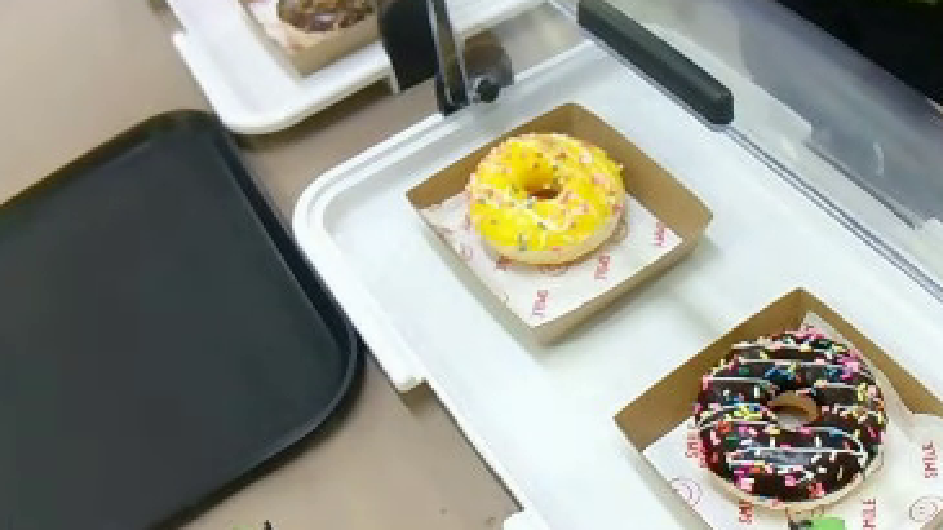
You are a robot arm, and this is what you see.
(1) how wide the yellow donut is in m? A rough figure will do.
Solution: 0.09 m
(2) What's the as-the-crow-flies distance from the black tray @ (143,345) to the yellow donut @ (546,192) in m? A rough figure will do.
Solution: 0.29 m
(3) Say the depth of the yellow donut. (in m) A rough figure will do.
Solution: 0.58 m
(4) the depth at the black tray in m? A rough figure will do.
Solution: 0.59 m
